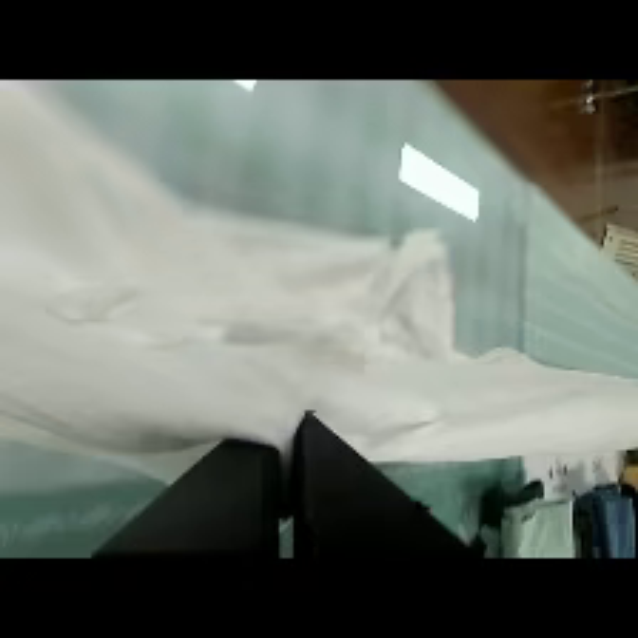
more distant of point x=143, y=220 / point x=485, y=522 - Point x=485, y=522
range to point x=32, y=479 - 36.4 centimetres
point x=551, y=257 range from camera - 104.9 centimetres
measured distance point x=32, y=479 to point x=485, y=522 - 58.7 centimetres
